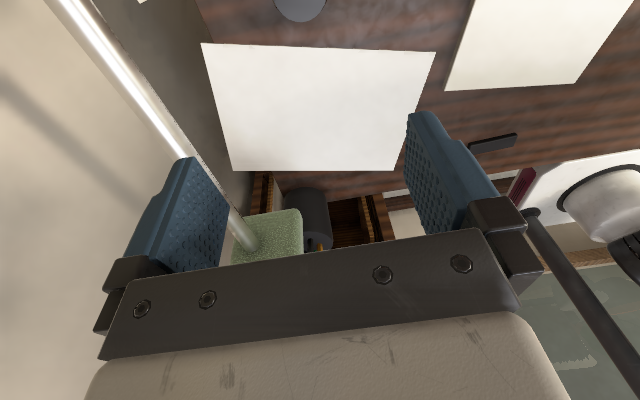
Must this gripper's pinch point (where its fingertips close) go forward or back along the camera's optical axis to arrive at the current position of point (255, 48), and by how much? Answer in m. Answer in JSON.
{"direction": "forward", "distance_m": 0.246}

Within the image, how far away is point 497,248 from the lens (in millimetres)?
68

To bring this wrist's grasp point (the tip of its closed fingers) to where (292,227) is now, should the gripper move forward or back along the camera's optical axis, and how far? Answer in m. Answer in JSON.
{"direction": "forward", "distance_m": 0.317}

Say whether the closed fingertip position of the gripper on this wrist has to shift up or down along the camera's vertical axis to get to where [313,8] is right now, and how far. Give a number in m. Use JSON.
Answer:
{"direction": "up", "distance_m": 0.217}

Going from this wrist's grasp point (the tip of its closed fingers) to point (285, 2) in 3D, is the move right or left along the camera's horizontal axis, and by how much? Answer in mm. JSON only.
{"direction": "left", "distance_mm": 35}

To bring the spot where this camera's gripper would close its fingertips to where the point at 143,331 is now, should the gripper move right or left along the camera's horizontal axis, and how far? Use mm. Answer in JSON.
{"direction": "left", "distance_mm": 36}

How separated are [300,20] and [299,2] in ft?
0.06

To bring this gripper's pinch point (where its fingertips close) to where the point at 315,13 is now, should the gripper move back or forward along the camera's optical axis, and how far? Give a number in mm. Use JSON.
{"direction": "forward", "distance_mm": 198}

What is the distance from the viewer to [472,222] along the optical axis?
7.6 cm

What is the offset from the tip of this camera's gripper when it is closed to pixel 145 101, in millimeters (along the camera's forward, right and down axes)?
(102, -145, -69)

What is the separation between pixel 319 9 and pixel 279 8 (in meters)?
0.05

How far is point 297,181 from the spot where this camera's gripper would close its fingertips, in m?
0.46

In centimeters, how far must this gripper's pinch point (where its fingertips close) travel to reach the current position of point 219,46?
33.9

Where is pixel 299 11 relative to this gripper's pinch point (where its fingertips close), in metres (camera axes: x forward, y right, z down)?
(0.195, -0.018, -0.214)

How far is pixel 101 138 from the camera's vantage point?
0.40 m

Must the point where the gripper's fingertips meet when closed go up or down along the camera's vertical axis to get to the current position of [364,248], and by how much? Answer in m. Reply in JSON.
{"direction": "down", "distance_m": 0.029}

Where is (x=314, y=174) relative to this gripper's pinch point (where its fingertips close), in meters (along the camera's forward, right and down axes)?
(0.445, -0.005, -0.039)

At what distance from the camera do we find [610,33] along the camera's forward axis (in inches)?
15.59

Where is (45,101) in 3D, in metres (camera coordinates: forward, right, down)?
(0.330, -0.340, -0.122)

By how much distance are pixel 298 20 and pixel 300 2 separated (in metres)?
0.02
